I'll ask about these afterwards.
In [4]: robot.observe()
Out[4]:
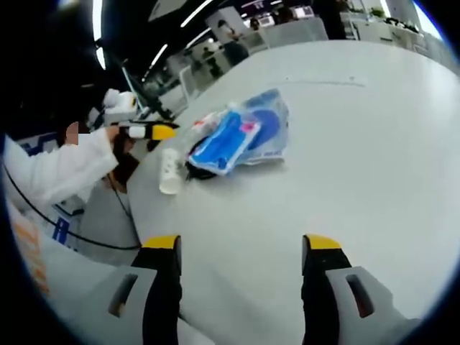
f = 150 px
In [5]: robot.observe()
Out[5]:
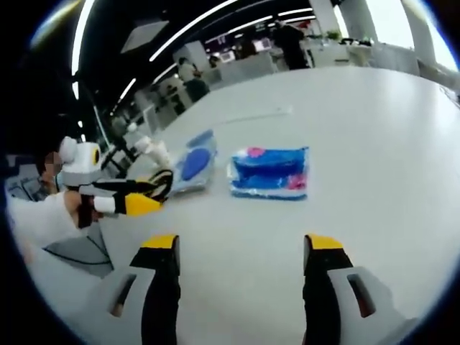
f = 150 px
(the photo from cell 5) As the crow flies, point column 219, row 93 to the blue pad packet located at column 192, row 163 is 73.2 cm.
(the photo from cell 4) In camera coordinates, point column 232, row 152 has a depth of 24.3 cm.
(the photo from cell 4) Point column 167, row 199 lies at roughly 31.7 cm from the camera.
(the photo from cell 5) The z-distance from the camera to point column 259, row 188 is 23.9 cm.
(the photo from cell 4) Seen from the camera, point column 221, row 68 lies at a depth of 345.7 cm.
